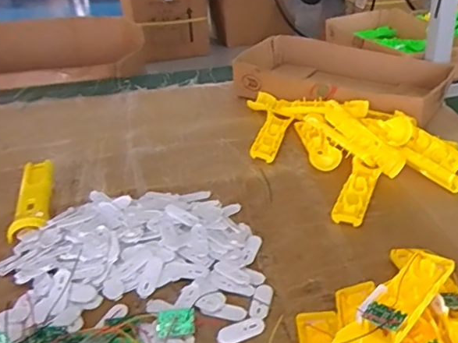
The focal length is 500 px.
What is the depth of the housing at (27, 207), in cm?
70.3
